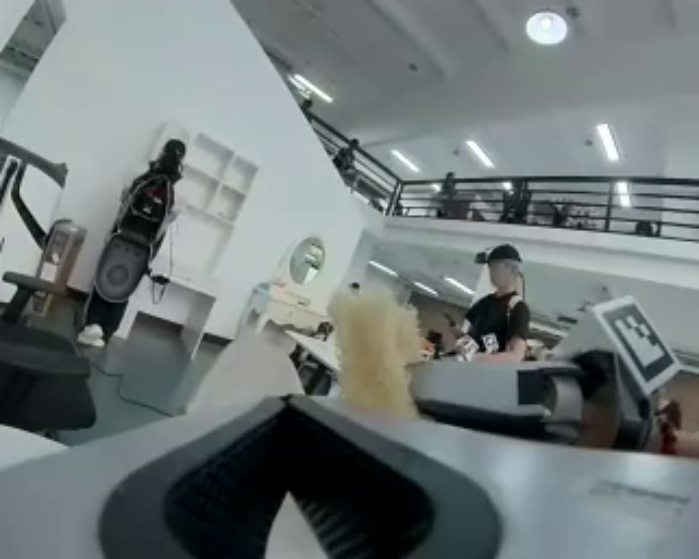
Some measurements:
> Does pixel 460,140 sit beyond the 900 centimetres mark from the camera?
No
> Please tell me the depth of pixel 236,94 as seen from the camera. No need to be exact. Don't use digits.
Two hundred seventy-one centimetres
> what depth is pixel 279,244 at
No need to be exact. Don't use digits.
Three hundred thirty-six centimetres
> Please tell me the depth of pixel 197,281 as seen from the camera. No need to be exact. Don't use digits.
Two hundred forty-six centimetres
> Which sits in front relative to the camera, pixel 166,214 or pixel 292,279?
Pixel 166,214
> What's the distance from my viewpoint to pixel 57,42? No need to be exact. Don't use digits.
One hundred sixty-six centimetres
> Length of the straight line joining pixel 236,94 and pixel 57,42? No need to be exact. Don't use digits.
One hundred seventy-four centimetres
